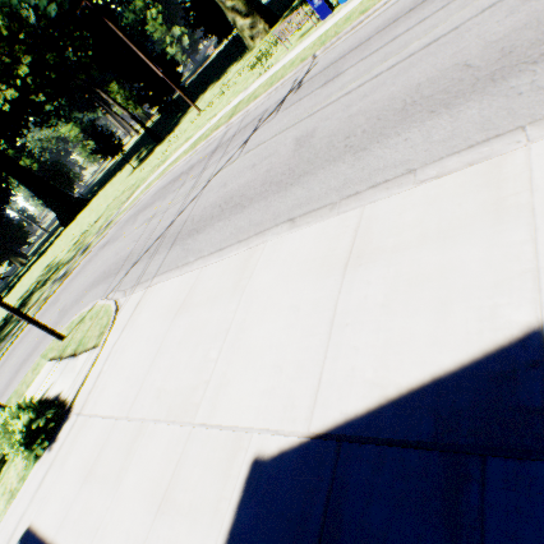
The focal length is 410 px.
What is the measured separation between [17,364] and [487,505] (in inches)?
747

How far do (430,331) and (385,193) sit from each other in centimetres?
248

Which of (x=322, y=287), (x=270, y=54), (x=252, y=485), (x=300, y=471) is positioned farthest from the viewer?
(x=270, y=54)

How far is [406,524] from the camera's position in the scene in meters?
3.03

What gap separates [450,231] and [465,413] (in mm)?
1909

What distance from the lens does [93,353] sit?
34.3 feet

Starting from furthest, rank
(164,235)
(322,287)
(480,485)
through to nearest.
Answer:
(164,235)
(322,287)
(480,485)

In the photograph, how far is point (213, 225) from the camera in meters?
10.1

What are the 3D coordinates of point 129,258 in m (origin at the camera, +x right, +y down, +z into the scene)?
(-5.13, -0.54, 14.75)

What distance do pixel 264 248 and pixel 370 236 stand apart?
8.01 ft

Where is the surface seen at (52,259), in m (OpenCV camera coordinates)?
(-19.58, -1.23, 36.67)

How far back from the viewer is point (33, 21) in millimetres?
26754

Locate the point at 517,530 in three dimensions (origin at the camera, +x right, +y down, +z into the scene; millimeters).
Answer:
(1469, 1531, 2561)

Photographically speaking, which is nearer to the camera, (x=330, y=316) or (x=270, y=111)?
(x=330, y=316)

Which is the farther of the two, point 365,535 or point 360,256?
point 360,256

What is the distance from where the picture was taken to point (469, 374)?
3288mm

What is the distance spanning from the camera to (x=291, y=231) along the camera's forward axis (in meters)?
6.90

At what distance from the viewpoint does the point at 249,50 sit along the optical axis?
30.0m

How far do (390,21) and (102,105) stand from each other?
68.8m

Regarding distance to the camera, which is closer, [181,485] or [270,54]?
[181,485]

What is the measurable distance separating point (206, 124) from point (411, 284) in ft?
63.8

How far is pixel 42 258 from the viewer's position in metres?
47.2

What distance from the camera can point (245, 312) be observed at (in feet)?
20.7
